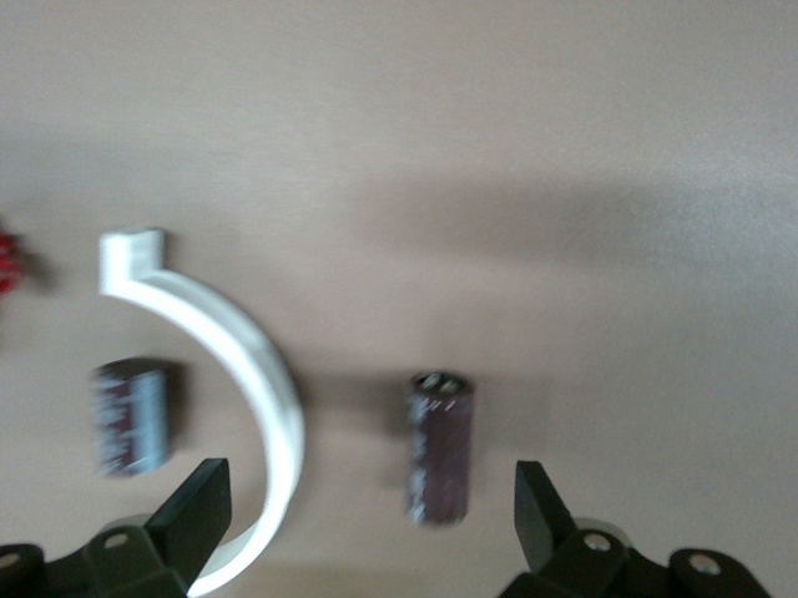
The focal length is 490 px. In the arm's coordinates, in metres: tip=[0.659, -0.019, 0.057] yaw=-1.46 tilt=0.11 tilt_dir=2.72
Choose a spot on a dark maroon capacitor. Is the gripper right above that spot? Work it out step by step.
Dark maroon capacitor: pixel (439, 450)
Spot straight below the gripper: (388, 411)
Offset right in the picture ≈ 0.023 m
Offset up in the picture ≈ -0.008 m
Picture right, in the arm's axes = (cos(yaw), sin(yaw)) = (cos(-1.46), sin(-1.46)) = (0.111, -0.994)
Picture up, in the arm's axes = (-sin(yaw), cos(yaw)) = (0.994, 0.111)
Move = offset right * picture right + offset up * picture up = 0.023 * (0.111, -0.994) + (-0.008) * (0.994, 0.111) = (-0.005, -0.024) m
Target = tip + move = (0.659, -0.019) + (-0.005, -0.024) = (0.654, -0.043) m
Length of the move = sqrt((-0.005)^2 + (-0.024)^2) = 0.025 m
Lined up (within 0.02 m)? 0.025 >= 0.02, so no
